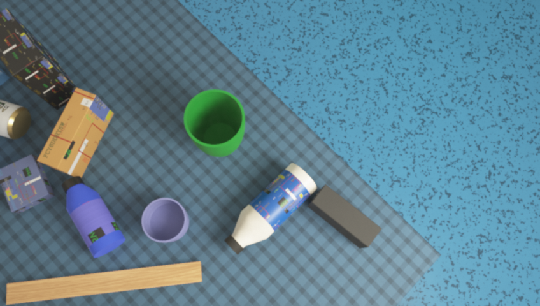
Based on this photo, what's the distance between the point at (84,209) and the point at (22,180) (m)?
0.121 m
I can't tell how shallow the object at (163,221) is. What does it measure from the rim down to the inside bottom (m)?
0.037 m
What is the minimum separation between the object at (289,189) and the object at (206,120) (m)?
0.076 m
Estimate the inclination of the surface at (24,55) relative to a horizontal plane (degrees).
0°
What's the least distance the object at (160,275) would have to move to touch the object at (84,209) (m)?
0.025 m
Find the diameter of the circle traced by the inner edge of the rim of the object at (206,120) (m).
0.079 m
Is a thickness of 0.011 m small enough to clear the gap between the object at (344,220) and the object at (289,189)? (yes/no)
no
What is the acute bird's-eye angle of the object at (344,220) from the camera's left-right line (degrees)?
39°
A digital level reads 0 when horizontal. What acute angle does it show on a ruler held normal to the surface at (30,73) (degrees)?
0°
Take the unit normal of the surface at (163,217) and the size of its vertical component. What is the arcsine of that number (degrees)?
90°
